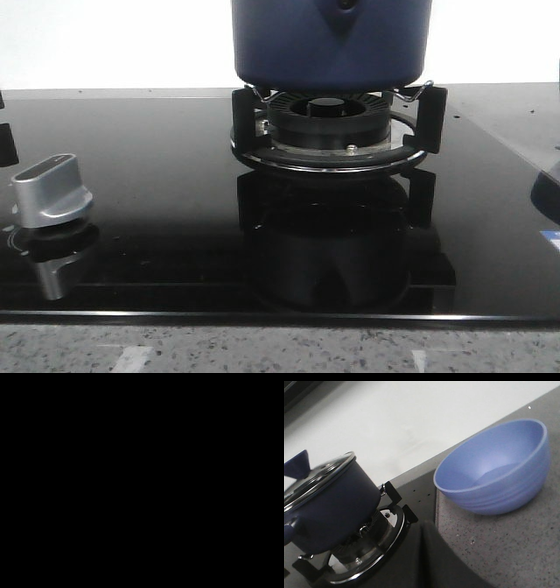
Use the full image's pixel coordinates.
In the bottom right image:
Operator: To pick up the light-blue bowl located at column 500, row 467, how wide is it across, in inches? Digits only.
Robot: 4.7
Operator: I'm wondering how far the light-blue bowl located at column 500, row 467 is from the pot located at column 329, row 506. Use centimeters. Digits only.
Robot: 25.8
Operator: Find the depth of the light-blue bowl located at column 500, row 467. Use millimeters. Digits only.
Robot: 332
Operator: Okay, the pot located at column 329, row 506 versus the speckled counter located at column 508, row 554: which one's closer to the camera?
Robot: speckled counter
